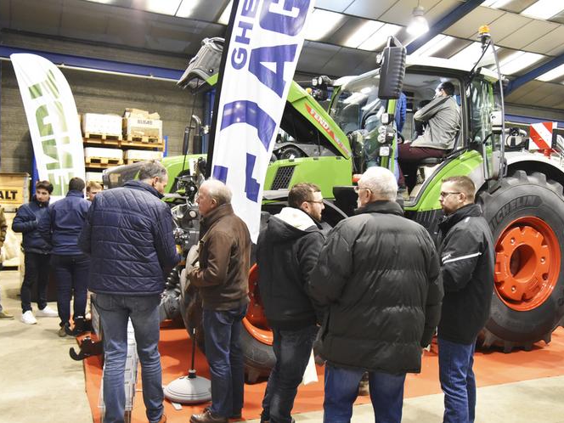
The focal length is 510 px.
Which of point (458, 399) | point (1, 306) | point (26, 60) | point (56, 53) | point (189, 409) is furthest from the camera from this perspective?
point (56, 53)

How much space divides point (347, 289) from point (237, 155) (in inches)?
61.4

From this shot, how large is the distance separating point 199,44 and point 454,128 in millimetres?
8348

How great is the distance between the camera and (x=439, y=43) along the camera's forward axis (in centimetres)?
1226

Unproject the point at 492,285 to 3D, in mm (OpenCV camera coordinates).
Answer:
(1198, 424, 2922)

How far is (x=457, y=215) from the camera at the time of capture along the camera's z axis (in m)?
3.01

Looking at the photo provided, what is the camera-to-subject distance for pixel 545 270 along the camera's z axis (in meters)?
5.07

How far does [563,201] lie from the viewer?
5.13 metres

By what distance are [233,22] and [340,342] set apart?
2.35 meters

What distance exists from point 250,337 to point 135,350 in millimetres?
879

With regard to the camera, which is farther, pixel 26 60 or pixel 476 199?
pixel 26 60

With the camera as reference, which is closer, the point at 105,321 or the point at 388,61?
the point at 105,321

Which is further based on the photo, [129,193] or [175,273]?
[175,273]

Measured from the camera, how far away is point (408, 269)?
2290mm

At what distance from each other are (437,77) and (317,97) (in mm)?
1295

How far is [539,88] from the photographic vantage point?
15.9m

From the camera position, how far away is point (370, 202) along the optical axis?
2.40 m

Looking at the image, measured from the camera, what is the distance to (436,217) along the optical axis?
15.5ft

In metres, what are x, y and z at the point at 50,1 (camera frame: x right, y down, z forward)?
(-4.50, -4.08, 9.77)

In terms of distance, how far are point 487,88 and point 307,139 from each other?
188 centimetres

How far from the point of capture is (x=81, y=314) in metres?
5.18

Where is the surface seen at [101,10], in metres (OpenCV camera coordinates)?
(-3.66, -4.07, 10.22)

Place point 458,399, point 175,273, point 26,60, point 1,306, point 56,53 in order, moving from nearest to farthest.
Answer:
1. point 458,399
2. point 175,273
3. point 1,306
4. point 26,60
5. point 56,53
